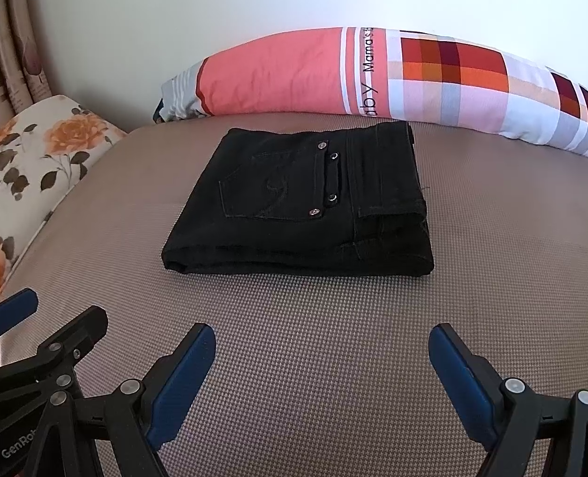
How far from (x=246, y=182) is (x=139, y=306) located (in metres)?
0.174

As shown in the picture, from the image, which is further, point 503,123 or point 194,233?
point 503,123

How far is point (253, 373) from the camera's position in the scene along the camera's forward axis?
0.198 meters

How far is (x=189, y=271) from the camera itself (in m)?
0.267

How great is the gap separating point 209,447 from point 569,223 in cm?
45.0

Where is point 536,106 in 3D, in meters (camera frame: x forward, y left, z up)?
(0.288, -0.363, 0.210)

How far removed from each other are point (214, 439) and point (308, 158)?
28.3 cm

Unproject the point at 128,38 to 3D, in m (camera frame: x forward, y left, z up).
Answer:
(0.510, 0.439, 0.508)

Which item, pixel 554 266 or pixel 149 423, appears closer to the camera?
pixel 149 423

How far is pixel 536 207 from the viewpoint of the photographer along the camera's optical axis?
0.859 feet

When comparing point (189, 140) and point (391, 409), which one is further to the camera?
point (189, 140)

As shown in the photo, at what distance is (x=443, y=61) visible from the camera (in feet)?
1.051

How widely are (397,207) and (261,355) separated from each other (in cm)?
15.8

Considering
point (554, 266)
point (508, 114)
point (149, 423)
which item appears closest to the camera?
point (149, 423)

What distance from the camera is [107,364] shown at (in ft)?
0.702

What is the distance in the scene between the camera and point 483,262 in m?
0.228

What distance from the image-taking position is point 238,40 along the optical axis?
0.477 meters

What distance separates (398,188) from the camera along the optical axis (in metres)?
0.238

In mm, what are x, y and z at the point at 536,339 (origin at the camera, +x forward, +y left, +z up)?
(166, -201, -85)

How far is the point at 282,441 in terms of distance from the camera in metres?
0.161

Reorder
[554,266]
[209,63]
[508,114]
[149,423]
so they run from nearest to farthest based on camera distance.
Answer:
[149,423] → [554,266] → [508,114] → [209,63]

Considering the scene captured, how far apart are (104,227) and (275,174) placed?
10.57 inches

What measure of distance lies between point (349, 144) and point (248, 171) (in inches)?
4.63
